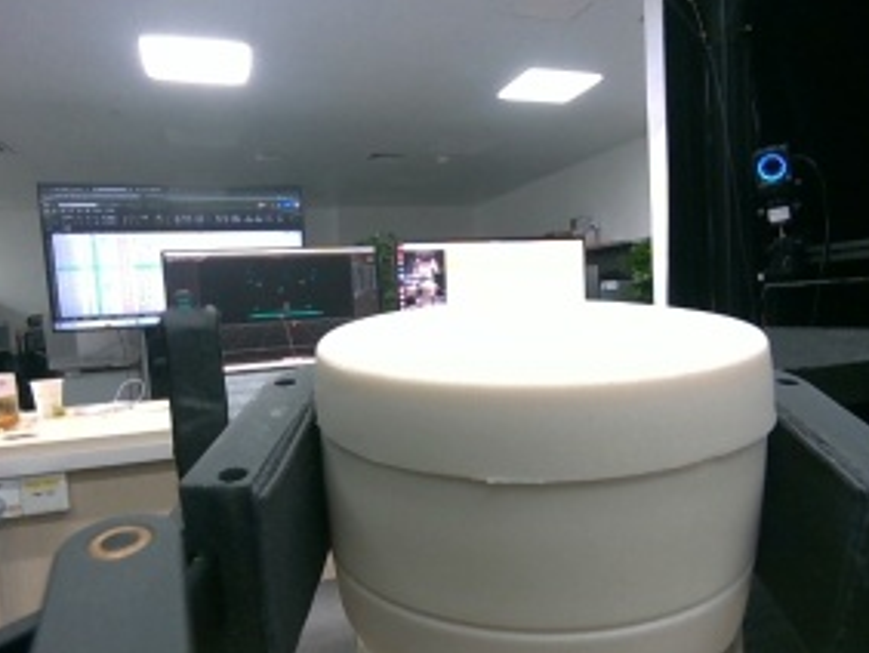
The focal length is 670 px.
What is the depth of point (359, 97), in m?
4.193
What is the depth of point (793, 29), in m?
1.265
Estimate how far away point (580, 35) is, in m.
3.610
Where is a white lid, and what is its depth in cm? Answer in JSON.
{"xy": [599, 389], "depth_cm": 6.6}
